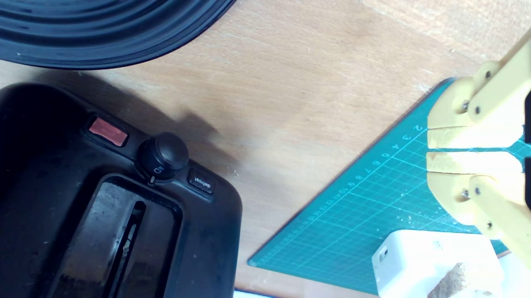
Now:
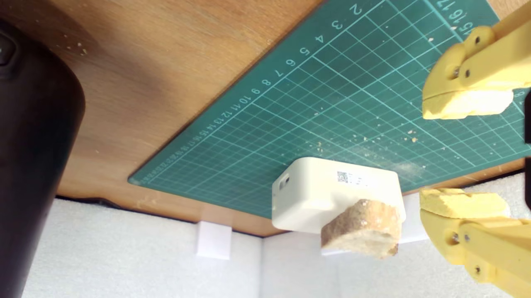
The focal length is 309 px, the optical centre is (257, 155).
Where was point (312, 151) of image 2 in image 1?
[405, 224]
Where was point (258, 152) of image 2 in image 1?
[356, 230]
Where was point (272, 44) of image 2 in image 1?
[361, 154]
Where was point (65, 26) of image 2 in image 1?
[228, 162]
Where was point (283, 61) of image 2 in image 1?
[370, 162]
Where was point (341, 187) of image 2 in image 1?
[438, 254]
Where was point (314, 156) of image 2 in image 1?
[407, 228]
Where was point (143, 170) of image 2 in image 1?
[261, 252]
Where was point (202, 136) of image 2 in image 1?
[309, 221]
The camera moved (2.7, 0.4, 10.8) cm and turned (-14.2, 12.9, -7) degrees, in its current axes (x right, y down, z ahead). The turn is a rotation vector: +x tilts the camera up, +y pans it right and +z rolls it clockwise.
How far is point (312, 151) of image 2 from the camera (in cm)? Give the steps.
In image 1: (405, 224)
Lens distortion: small
With the camera's turn undone = (405, 224) rotated by (14.2, -12.9, 7) degrees = (320, 156)
Parallax in x = 320 - 312 = 8 px, too small to triangulate
Estimated depth ≈ 34.3 cm
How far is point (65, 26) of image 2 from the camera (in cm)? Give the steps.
In image 1: (228, 162)
Lens distortion: small
With the camera's turn undone = (228, 162) rotated by (14.2, -12.9, 7) degrees = (157, 74)
Parallax in x = 157 - 65 = 92 px
Pixels from centre = 157 - 257 = -100 px
Depth = (focal length × move right - pixels from centre × move ahead) / parallax = (309 × 2.7 - (-100) × 10.8) / 92 = (834.3 - (-1080)) / 92 = 1914.3 / 92 = 20.8 cm
